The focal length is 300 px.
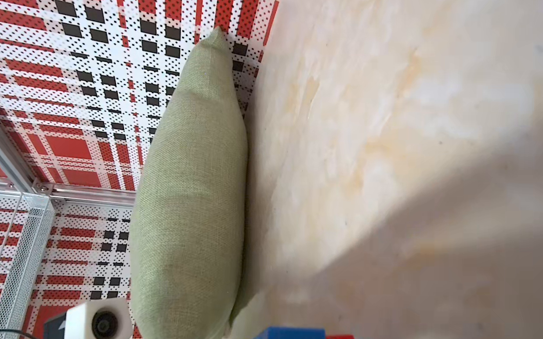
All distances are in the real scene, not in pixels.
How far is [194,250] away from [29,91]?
0.46m

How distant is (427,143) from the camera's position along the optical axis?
0.12m

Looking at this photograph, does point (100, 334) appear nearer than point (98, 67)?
Yes

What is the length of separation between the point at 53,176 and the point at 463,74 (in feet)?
2.81

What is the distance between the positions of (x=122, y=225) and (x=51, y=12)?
0.49 m

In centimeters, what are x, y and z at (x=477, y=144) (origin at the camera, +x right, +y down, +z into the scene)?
(6.7, -0.7, 9.4)

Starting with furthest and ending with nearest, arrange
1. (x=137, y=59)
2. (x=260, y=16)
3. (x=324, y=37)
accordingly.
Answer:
(x=137, y=59) → (x=260, y=16) → (x=324, y=37)

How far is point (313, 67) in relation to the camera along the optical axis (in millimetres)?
247

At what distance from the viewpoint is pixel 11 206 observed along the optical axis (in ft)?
2.38

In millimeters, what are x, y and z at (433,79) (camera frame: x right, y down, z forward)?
(64, -32, 118)

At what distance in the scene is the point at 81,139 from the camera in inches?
25.20

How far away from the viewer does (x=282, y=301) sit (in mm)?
243

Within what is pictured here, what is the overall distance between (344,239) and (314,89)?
12.0 centimetres

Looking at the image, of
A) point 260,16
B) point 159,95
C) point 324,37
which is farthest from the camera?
point 159,95

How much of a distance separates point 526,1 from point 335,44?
131mm

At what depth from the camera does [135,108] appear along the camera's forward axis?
1.923 ft

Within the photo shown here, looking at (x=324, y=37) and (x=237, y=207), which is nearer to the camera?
(x=324, y=37)

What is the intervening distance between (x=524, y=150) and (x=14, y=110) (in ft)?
2.38

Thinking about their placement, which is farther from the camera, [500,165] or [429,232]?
[429,232]

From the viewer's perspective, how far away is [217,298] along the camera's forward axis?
0.973 ft

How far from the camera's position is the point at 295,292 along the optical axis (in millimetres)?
220

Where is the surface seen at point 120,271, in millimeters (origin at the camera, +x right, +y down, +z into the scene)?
(-376, 240, 729)

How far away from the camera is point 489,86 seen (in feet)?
0.31
